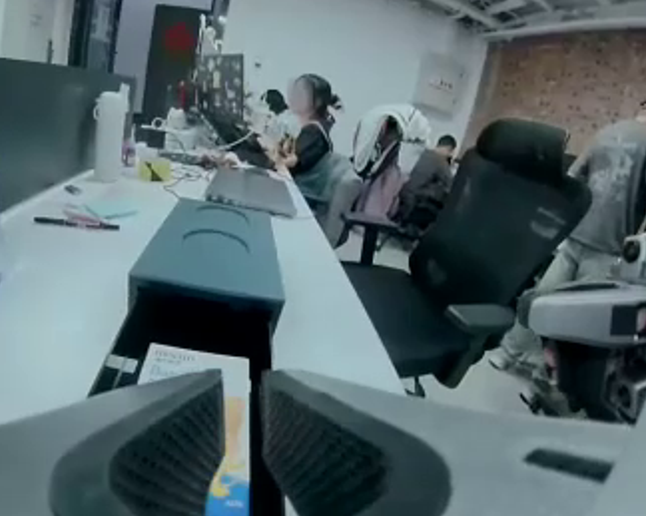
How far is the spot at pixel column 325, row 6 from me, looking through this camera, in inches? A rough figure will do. 113 inches
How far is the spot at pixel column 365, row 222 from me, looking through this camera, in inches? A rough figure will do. 44 inches
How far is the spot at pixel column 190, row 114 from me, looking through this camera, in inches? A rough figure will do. 48 inches
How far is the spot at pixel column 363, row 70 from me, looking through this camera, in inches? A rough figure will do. 131 inches
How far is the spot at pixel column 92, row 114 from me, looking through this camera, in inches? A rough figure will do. 20 inches
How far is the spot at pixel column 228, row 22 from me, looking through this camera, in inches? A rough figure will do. 107 inches
